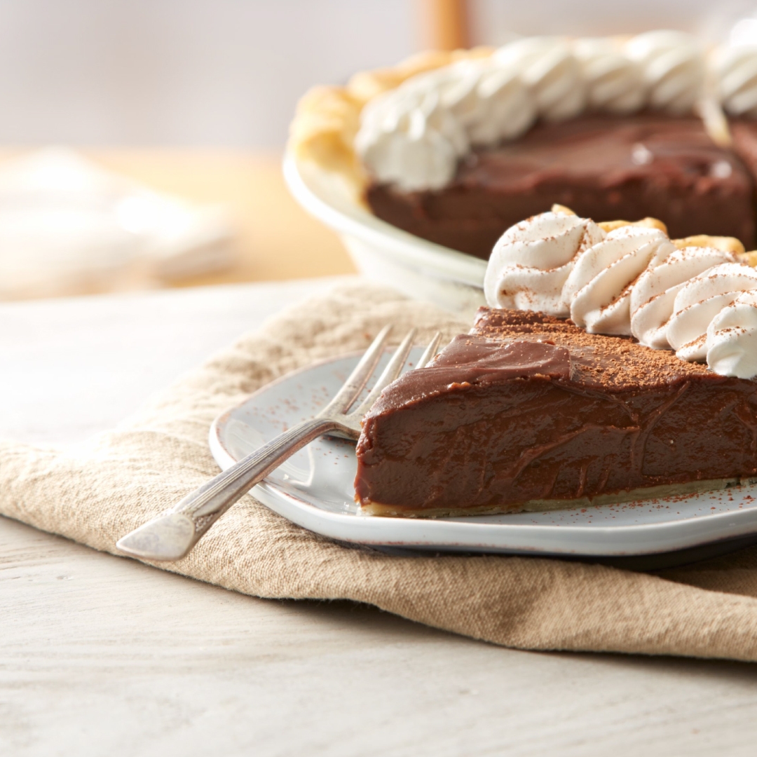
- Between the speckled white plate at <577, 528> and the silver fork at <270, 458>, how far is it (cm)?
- 7.0 cm
